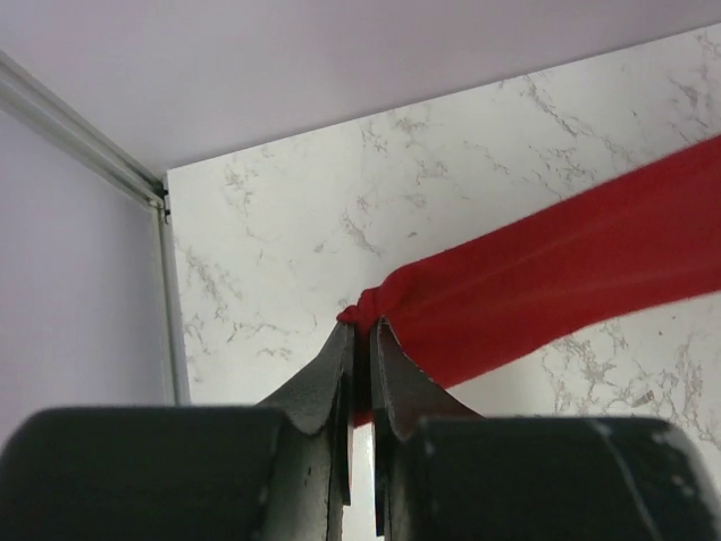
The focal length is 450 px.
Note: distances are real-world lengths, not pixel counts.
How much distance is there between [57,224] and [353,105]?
34.8 centimetres

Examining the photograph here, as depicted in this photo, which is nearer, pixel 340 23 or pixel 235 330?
pixel 340 23

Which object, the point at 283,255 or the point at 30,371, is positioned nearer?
the point at 30,371

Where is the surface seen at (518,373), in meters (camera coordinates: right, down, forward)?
(0.166, 0.108, 0.463)

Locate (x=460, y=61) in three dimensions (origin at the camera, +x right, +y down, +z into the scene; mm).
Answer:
(117, -243, 516)

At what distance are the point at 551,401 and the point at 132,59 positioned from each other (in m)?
0.53

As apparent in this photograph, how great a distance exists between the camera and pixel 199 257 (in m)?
0.55

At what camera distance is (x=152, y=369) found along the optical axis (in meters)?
0.53

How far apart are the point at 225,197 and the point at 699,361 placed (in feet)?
1.85

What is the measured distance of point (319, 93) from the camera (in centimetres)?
51.8

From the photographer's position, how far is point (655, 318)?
0.46 metres

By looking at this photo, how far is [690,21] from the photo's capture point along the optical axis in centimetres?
53.1

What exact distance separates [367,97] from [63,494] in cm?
55.9

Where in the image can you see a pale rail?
(78,130)

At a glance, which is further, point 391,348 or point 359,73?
point 359,73

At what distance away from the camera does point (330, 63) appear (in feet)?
1.56

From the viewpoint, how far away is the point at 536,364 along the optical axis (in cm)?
46.3

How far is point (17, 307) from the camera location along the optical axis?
1.203 feet
